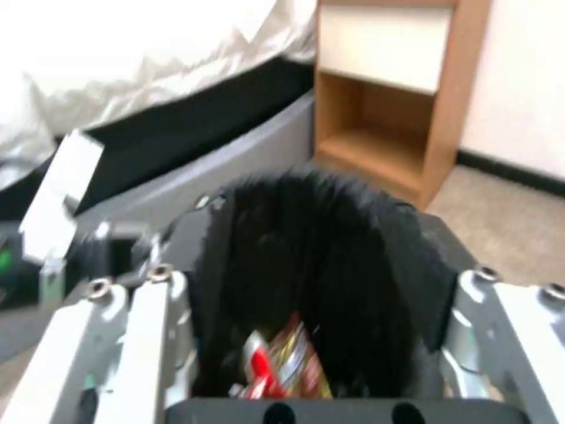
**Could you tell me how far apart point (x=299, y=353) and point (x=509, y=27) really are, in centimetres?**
97.7 centimetres

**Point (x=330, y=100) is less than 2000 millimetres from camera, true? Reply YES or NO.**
YES

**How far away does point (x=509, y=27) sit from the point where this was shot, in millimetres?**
851 millimetres

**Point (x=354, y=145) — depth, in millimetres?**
1048 millimetres

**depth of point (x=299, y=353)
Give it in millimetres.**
365 millimetres

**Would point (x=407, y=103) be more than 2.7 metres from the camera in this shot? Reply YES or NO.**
NO

